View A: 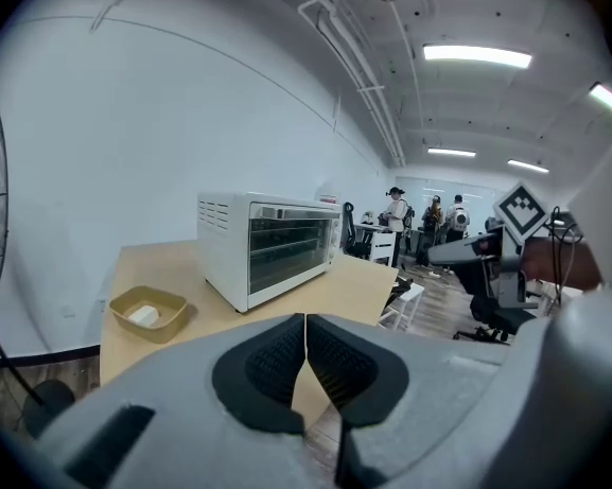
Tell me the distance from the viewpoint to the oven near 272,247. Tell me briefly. Roughly 38.5 centimetres.
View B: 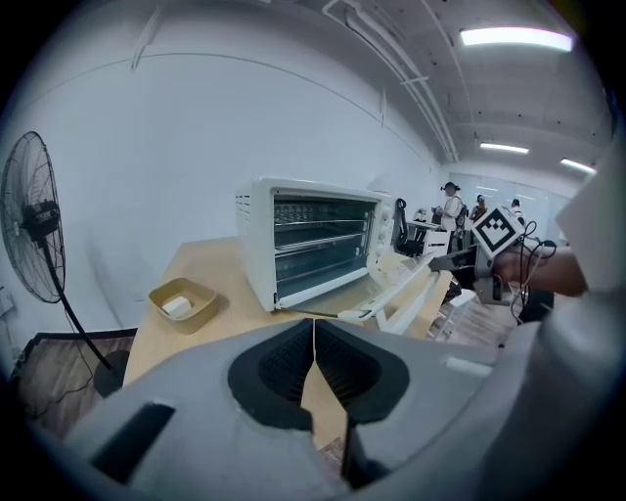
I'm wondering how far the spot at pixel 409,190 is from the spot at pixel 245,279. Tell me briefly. About 304.5 centimetres.
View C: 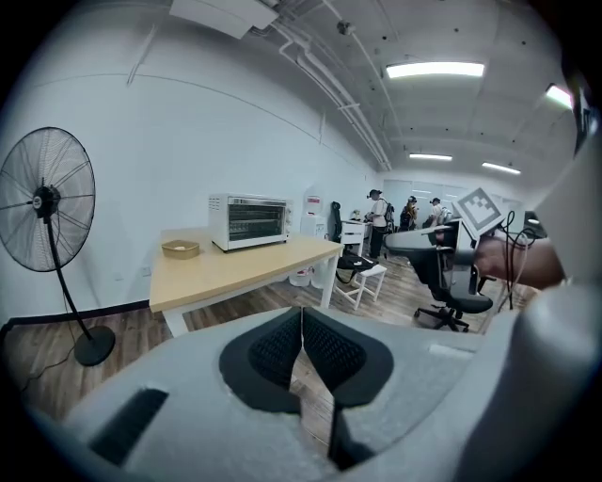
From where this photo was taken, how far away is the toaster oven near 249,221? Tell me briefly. It's 68.4 centimetres away.
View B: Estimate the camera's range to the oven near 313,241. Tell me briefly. Maybe 34.4 centimetres.
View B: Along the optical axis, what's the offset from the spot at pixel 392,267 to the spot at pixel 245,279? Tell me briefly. -13.0 centimetres, approximately.
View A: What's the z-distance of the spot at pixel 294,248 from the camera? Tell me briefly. Somewhere near 45.8 centimetres.
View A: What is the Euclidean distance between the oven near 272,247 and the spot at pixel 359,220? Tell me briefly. It comes to 322.5 centimetres.
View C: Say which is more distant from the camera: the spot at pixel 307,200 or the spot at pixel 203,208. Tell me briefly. Farther: the spot at pixel 307,200
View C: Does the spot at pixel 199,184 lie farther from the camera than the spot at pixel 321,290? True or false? false
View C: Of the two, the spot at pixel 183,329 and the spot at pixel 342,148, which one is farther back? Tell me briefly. the spot at pixel 342,148
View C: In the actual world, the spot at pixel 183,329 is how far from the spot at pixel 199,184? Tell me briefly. Straight line: 126.8 centimetres.
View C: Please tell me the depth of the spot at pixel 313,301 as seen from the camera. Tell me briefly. 152.4 centimetres.
